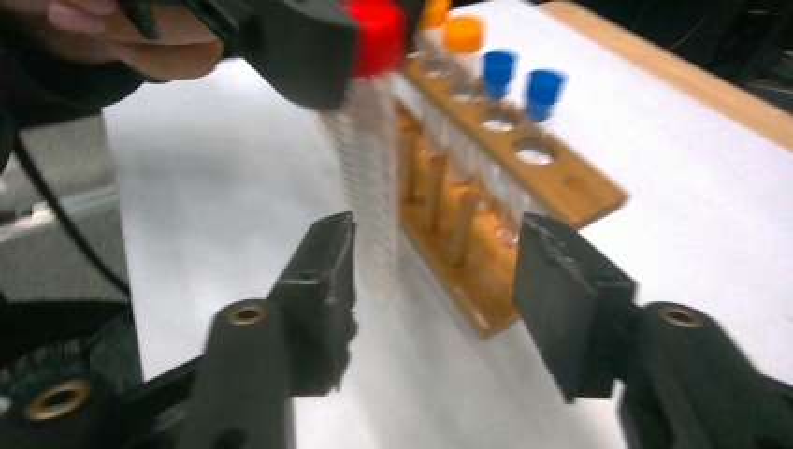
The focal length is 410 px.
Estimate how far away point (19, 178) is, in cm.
119.6
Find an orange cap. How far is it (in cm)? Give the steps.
Location: (464, 28)
Edges: (444, 33), (483, 33)
Apparent size = 483 - 444 = 39 px
Physical size ≈ 2.0 cm
Distance from the camera = focal length × physical size / apparent size = 410 × 2.0 / 39 = 21.0 cm
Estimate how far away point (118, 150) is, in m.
0.331
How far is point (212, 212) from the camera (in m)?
0.289
